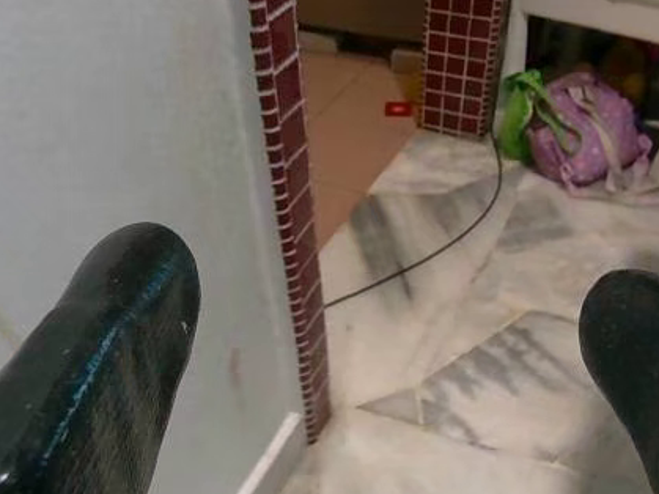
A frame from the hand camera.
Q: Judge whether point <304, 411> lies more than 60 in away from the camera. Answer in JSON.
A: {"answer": false}
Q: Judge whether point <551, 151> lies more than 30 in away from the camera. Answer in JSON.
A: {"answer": true}
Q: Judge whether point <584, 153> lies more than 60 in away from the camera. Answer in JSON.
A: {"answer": false}
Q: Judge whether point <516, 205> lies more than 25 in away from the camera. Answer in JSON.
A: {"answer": true}
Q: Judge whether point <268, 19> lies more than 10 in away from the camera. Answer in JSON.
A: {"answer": true}
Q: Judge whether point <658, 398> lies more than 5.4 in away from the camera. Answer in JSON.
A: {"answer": false}
